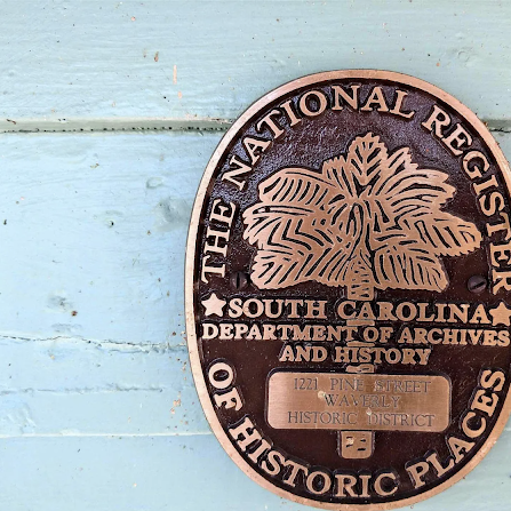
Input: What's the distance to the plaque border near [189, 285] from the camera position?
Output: I'd say 13.0in.
